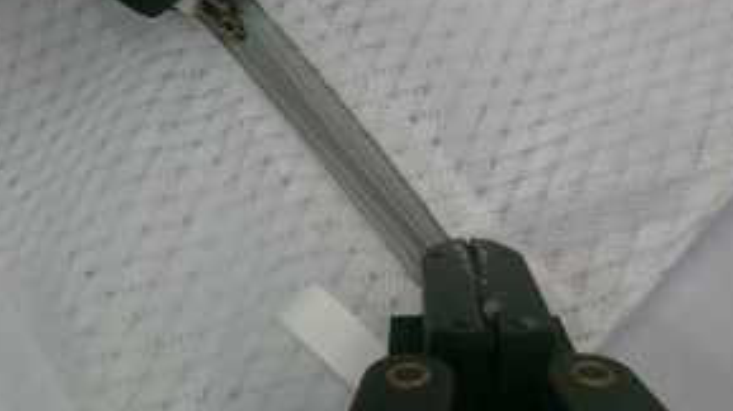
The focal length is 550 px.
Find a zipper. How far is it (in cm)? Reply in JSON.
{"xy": [330, 130], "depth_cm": 11.4}
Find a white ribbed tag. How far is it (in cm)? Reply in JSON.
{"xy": [330, 336], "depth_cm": 9.8}
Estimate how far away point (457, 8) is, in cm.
13.2
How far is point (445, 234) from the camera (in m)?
0.103
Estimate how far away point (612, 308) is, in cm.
10.3
